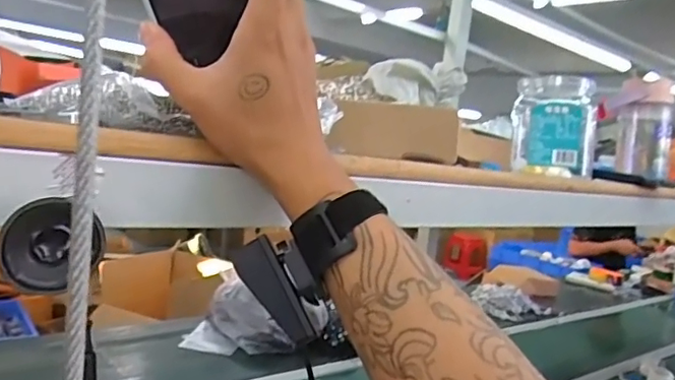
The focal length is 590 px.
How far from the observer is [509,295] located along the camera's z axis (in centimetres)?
229.0

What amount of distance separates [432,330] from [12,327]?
2530mm

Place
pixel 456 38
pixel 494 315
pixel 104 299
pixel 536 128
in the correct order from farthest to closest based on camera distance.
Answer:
pixel 104 299, pixel 494 315, pixel 456 38, pixel 536 128

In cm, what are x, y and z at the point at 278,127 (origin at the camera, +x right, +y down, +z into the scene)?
(-3.6, -3.8, 35.5)

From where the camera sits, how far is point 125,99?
0.348 metres

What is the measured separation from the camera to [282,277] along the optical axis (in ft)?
1.168

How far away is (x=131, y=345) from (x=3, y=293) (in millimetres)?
1354

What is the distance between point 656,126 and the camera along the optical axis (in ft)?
3.279

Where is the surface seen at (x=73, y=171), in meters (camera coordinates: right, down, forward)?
(-0.143, -0.010, 0.317)

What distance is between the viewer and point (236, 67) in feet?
1.144

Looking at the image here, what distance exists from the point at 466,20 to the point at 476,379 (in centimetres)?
134.4

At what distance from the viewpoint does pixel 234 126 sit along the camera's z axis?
35.1 centimetres

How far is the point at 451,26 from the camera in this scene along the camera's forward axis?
5.028ft

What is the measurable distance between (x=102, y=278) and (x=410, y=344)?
262.4 cm

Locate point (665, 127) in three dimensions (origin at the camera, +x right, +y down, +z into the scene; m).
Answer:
(0.563, -0.107, 1.006)

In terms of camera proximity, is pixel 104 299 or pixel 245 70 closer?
pixel 245 70

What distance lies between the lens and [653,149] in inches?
38.23

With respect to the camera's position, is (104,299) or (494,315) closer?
(494,315)

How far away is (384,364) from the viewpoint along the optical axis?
30.3cm

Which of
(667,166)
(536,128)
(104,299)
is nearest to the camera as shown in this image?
(536,128)

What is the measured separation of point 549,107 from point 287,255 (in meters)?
0.531

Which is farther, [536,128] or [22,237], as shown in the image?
[536,128]

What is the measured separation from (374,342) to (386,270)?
3.9 cm
